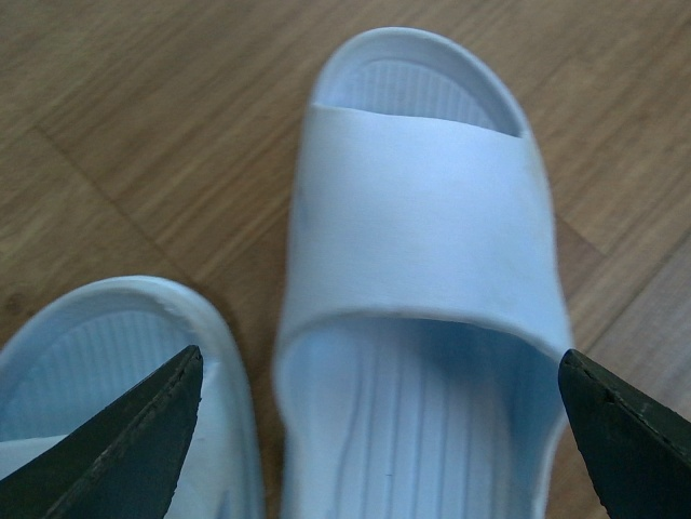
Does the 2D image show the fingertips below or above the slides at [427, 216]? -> below
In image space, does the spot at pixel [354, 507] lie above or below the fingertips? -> below
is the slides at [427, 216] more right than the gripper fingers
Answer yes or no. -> yes
